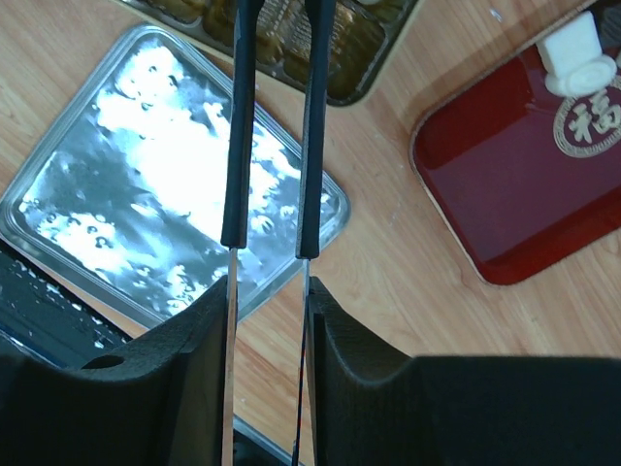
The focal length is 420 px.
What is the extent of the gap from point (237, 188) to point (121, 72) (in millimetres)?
168

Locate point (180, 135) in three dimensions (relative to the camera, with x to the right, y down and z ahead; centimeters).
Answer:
(-8.4, -6.3, 26.5)

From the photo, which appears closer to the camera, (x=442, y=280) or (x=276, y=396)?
(x=442, y=280)

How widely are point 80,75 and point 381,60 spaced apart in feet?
0.583

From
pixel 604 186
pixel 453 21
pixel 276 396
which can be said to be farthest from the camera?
pixel 276 396

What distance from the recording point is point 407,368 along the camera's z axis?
0.036 meters

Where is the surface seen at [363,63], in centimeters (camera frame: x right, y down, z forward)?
(2.7, -8.7, 21.6)

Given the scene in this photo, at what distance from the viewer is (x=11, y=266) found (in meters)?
0.298

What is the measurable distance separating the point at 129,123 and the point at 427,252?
23.7cm

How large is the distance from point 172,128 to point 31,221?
0.406 feet

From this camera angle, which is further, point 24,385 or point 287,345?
point 287,345

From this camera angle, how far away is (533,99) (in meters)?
0.281

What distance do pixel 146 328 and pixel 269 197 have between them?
154 mm

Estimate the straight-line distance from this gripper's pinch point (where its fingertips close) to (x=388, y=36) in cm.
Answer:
13.9

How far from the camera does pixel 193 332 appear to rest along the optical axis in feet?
0.296

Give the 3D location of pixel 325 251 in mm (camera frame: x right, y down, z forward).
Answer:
(11, 15, 324)

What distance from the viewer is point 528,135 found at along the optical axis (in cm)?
29.4

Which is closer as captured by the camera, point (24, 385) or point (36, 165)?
point (24, 385)

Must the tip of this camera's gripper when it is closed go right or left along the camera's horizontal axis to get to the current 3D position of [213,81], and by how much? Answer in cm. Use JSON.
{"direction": "left", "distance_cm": 4.4}

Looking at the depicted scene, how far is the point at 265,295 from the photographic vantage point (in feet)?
1.094

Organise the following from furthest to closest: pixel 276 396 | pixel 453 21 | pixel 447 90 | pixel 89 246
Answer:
pixel 276 396 → pixel 89 246 → pixel 447 90 → pixel 453 21

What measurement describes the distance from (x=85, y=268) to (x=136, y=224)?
0.056m

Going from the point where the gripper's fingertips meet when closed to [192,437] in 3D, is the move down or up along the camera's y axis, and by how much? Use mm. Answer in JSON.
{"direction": "down", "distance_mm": 19}

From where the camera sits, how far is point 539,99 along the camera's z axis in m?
0.282

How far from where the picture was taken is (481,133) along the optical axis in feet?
0.950

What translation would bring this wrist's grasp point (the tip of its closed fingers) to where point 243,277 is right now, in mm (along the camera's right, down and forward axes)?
(-38, 16, 175)

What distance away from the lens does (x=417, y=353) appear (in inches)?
15.39
